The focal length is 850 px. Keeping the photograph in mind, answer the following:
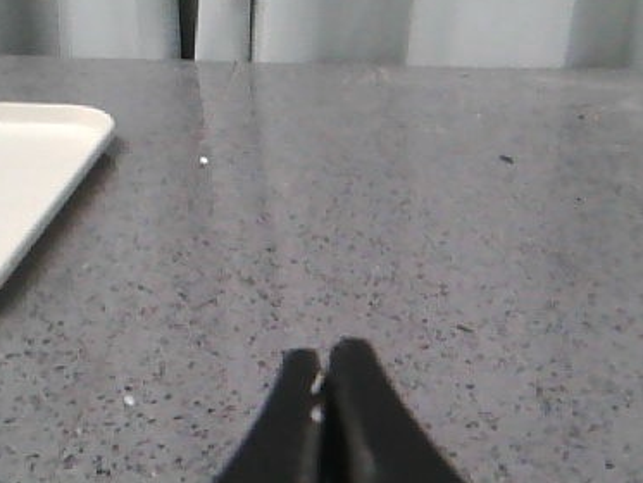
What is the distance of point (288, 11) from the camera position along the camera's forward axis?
1.997ft

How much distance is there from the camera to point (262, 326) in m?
0.304

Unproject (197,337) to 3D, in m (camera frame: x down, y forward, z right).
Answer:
(0.033, 0.297, -0.043)

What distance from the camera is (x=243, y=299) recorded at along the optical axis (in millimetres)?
320

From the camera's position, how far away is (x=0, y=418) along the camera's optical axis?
0.259 meters

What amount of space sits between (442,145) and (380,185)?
6.9 centimetres

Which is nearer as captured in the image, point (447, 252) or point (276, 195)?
point (447, 252)

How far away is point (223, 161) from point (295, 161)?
0.125 feet

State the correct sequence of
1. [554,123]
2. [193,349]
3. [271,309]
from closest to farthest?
[193,349]
[271,309]
[554,123]

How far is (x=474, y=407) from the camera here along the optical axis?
10.47 inches

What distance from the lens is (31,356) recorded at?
0.939ft

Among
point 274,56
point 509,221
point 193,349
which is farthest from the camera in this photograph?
point 274,56

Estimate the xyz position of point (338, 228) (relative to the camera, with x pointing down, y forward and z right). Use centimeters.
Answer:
(-0.6, 37.5, 0.8)

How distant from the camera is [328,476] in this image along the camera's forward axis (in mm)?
89

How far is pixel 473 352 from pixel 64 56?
1.546 feet

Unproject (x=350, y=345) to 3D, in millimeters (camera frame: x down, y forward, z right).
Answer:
(14, 113, 4)

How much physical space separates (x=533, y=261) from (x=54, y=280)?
0.629ft

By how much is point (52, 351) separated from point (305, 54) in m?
0.391

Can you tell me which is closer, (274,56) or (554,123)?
(554,123)

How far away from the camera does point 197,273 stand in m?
0.337

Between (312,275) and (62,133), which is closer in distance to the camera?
(312,275)

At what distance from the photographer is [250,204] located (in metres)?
0.396

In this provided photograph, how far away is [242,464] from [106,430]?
7.12 inches
